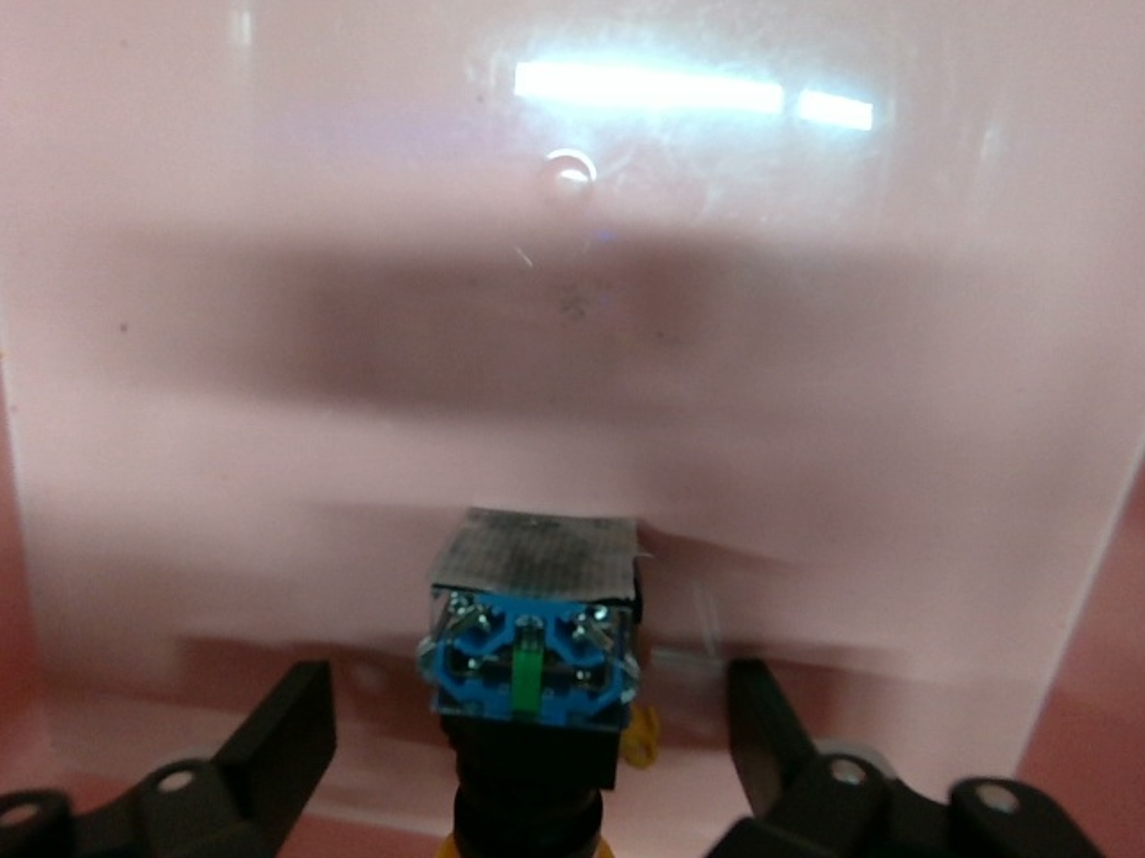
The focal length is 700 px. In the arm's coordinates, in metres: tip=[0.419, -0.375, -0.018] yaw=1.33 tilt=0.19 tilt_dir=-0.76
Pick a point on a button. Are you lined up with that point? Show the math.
Button: at (532, 689)
Where the gripper would land: (531, 683)
Offset right in the picture: about 0.007 m
Offset up in the picture: about 0.027 m
Picture right, in the arm's axes = (cos(yaw), sin(yaw)) = (cos(1.33), sin(1.33)) = (0.238, 0.971)
Picture up, in the arm's axes = (-sin(yaw), cos(yaw)) = (-0.971, 0.238)
Move = offset right * picture right + offset up * picture up = 0.007 * (0.238, 0.971) + 0.027 * (-0.971, 0.238) = (-0.025, 0.013) m
Goal = tip + move = (0.419, -0.375) + (-0.025, 0.013) = (0.394, -0.362) m
Distance to move = sqrt((-0.025)^2 + 0.013^2) = 0.028 m
Lined up (within 0.02 m)? 0.028 >= 0.02, so no
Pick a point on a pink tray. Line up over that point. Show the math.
Pink tray: at (752, 358)
Where the gripper would land: (531, 683)
Offset right in the picture: about 0.045 m
Offset up in the picture: about 0.080 m
Picture right, in the arm's axes = (cos(yaw), sin(yaw)) = (cos(1.33), sin(1.33)) = (0.238, 0.971)
Picture up, in the arm's axes = (-sin(yaw), cos(yaw)) = (-0.971, 0.238)
Move = offset right * picture right + offset up * picture up = 0.045 * (0.238, 0.971) + 0.080 * (-0.971, 0.238) = (-0.067, 0.063) m
Goal = tip + move = (0.419, -0.375) + (-0.067, 0.063) = (0.352, -0.312) m
Distance to move = sqrt((-0.067)^2 + 0.063^2) = 0.092 m
Lined up before moving (within 0.02 m)? 0.092 >= 0.02, so no
